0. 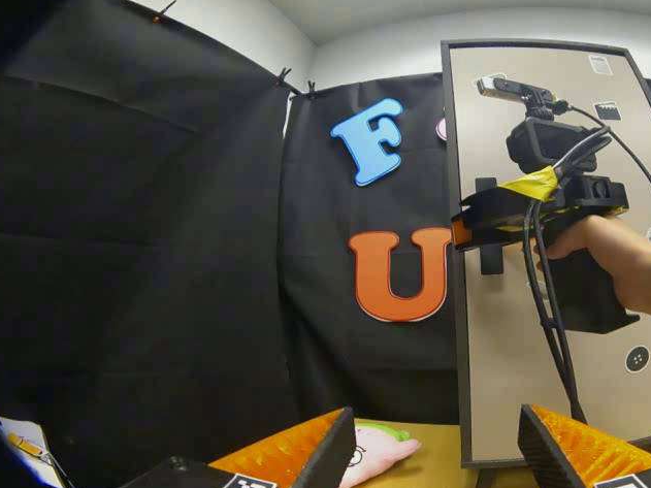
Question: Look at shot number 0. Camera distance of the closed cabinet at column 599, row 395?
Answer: 28.2 centimeters.

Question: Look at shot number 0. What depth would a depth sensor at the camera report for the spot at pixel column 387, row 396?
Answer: 92.5 centimeters.

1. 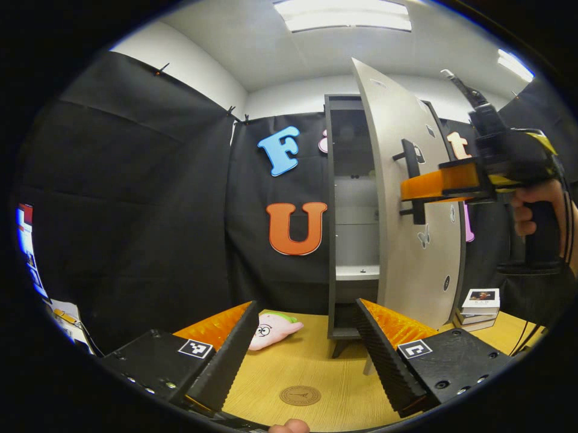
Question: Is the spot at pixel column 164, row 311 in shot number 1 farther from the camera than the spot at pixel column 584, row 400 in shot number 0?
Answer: Yes.

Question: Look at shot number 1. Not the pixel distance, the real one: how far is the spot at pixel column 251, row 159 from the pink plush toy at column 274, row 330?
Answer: 97.0 centimeters.

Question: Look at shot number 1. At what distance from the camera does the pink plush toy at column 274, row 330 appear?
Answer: 55.4 centimeters.

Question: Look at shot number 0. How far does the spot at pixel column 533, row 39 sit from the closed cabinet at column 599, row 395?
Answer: 68.5 centimeters.

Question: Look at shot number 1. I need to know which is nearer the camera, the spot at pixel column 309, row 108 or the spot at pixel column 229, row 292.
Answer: The spot at pixel column 229, row 292.

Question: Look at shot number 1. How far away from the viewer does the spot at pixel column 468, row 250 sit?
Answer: 70.4 centimeters.

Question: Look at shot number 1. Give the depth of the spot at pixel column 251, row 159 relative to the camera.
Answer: 105.3 centimeters.

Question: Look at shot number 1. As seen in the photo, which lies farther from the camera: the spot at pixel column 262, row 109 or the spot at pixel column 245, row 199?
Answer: The spot at pixel column 262, row 109.

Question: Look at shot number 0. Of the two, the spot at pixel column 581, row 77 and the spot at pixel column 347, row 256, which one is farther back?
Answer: The spot at pixel column 347, row 256.

